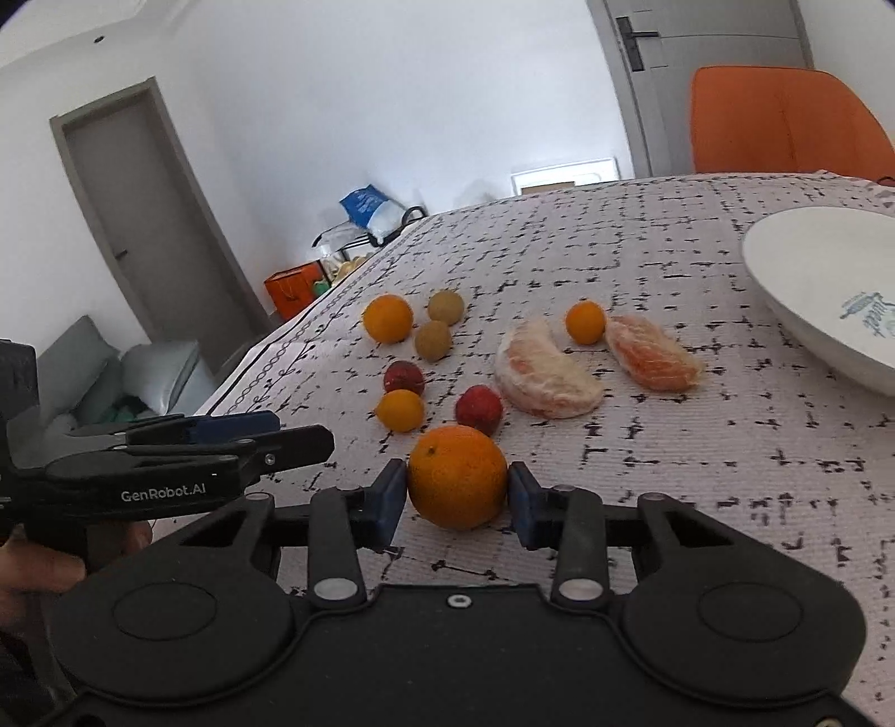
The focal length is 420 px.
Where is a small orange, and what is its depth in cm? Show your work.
Position in the image: (585, 320)
Endpoints: (576, 303), (596, 343)
Apparent span = sqrt((596 - 576)^2 + (343 - 303)^2) = 45 px
True span: about 2.6 cm
Distance = focal length * true span / apparent span = 420 * 2.6 / 45 = 24.3 cm
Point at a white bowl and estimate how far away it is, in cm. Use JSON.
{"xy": [794, 290], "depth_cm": 18.8}
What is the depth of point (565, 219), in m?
0.418
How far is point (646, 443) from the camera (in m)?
0.167
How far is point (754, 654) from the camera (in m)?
0.034
